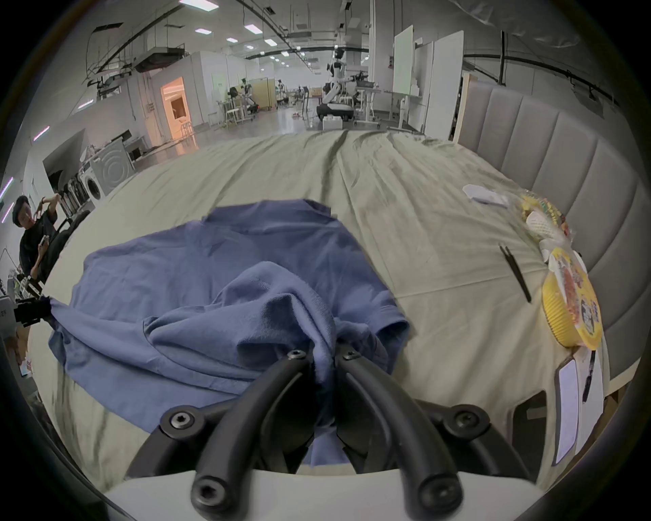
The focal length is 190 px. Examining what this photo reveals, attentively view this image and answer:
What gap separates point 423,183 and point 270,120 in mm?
5030

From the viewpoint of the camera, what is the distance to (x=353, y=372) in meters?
0.074

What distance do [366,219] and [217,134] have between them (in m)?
5.236

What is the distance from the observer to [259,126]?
3.453 m

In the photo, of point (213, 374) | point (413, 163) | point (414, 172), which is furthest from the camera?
point (413, 163)

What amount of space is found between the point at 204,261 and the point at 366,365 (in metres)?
0.213

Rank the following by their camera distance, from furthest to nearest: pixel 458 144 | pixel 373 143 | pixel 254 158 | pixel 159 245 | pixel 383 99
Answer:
1. pixel 383 99
2. pixel 458 144
3. pixel 373 143
4. pixel 254 158
5. pixel 159 245

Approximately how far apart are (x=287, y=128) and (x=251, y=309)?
3941 mm

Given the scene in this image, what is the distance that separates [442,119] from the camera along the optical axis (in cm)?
175.7

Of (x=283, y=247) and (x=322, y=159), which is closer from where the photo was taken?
(x=283, y=247)

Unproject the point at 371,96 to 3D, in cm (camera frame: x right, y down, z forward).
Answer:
(87.4, -315.6, 275.7)

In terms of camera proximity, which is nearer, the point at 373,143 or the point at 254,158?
the point at 254,158

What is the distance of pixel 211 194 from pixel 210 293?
27.5cm

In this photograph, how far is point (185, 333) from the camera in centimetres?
12.6

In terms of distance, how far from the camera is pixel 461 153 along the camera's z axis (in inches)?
21.49

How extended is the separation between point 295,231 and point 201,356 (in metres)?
0.162

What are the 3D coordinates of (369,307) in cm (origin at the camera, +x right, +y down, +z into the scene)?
(4.0, 4.2, 17.0)

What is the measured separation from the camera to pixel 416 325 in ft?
0.556

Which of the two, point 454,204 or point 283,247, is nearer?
point 283,247

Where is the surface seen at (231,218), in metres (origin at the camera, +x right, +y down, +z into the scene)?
(-0.120, -0.054, 0.224)

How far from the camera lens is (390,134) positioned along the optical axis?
638mm

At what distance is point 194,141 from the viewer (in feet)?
11.498

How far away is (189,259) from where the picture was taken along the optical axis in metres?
0.209
